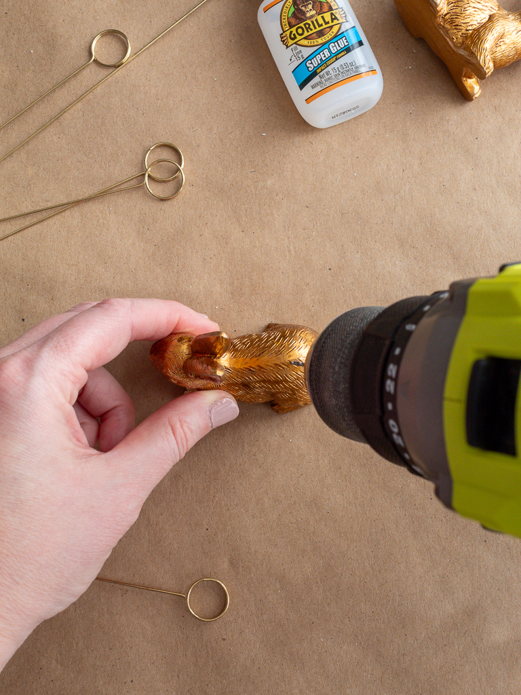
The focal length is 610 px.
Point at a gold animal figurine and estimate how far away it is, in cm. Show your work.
Position in the image: (241, 364)
Opposite edges: (150, 356), (302, 369)
Span in pixels = √((302 − 150)² + (369 − 356)²) = 153 px
Physical span ≈ 6.8 cm
Distance from the camera = focal length × physical span / span in pixels = 610 × 6.8 / 153 = 27.1 cm
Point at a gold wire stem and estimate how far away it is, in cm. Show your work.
Position in the image: (182, 595)
Opposite edges: (95, 578), (229, 603)
Span in pixels = √((229 − 95)² + (603 − 578)²) = 136 px
Physical span ≈ 6.7 cm
Distance from the camera = focal length × physical span / span in pixels = 610 × 6.7 / 136 = 30.1 cm
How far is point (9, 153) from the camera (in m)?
0.322
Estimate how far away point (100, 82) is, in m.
0.326
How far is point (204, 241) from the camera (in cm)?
32.0
